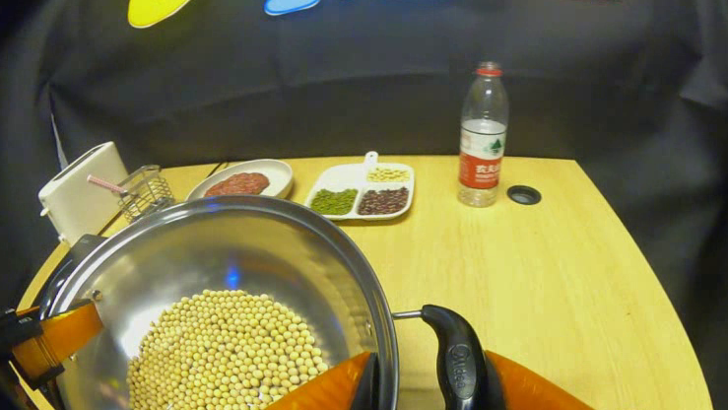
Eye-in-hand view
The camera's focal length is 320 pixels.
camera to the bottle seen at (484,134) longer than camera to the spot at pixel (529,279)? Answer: yes
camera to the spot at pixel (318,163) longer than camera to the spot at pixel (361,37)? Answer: yes
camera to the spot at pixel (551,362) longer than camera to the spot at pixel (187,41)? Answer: no
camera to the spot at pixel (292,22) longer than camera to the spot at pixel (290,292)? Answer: yes
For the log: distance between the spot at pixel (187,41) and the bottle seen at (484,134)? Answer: approx. 657 mm
